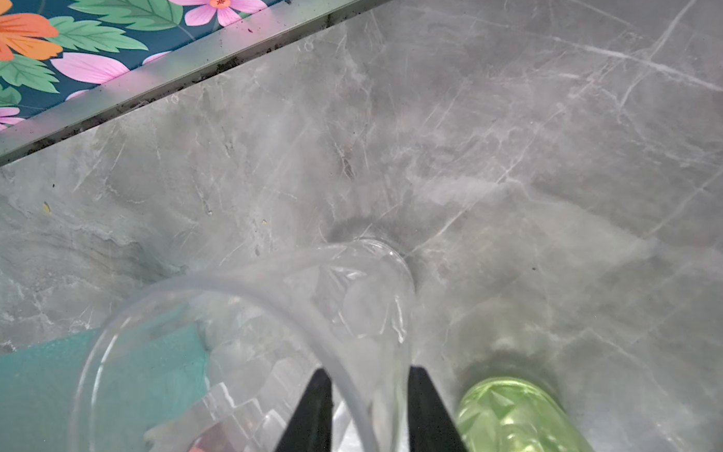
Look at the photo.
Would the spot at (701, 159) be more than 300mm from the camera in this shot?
no
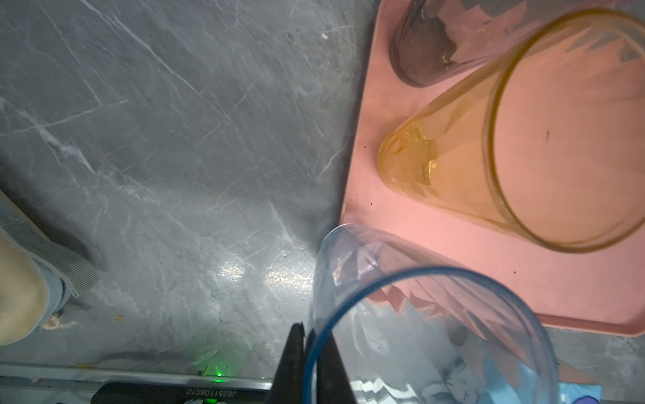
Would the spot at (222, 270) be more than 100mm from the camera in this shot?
yes
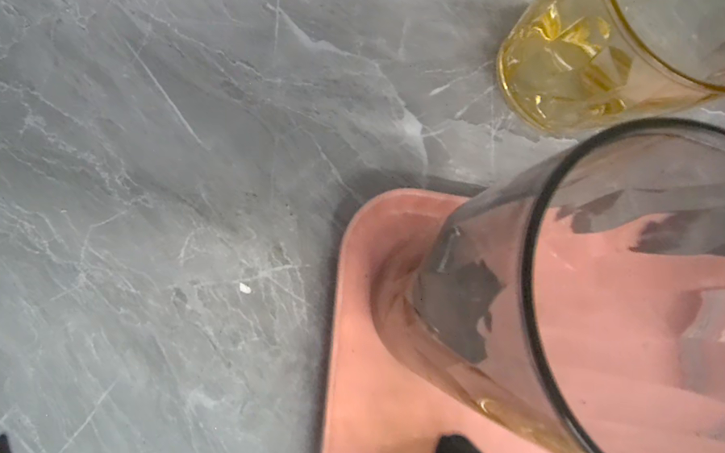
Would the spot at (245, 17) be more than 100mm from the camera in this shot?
yes
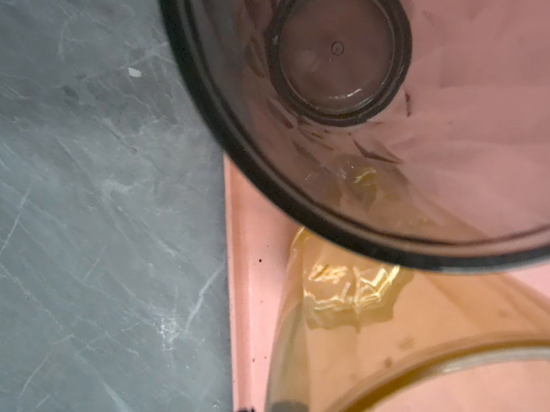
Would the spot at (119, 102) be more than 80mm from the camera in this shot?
yes
